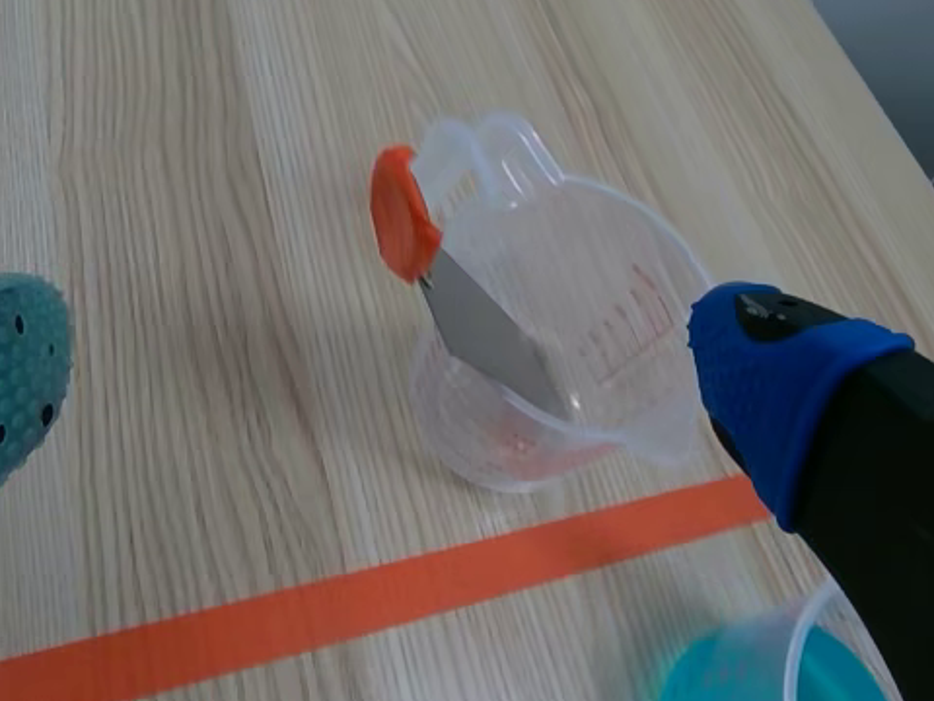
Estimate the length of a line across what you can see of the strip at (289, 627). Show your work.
Physical size ≈ 1.9 cm
Edge pixels: (280, 591), (296, 653)
Size in pixels = √((296 - 280)² + (653 - 591)²) = 64 px
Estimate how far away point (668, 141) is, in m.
0.408
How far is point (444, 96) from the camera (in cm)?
37.6
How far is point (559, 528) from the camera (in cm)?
28.4
